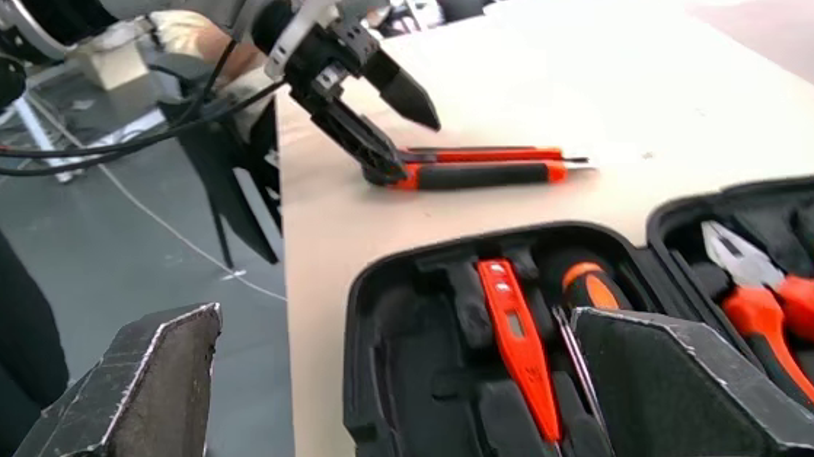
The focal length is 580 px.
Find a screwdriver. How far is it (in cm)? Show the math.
Pixel: (514, 323)
Endpoints: (513, 378), (547, 366)
Span in pixels = sqrt((547 - 513)**2 + (378 - 366)**2) = 36 px
Physical span ~ 1.5 cm
Depth = focal length * physical span / span in pixels = 580 * 1.5 / 36 = 24.2 cm
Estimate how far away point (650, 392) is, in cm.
7.9
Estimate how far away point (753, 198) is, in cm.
28.4
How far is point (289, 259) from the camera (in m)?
0.367
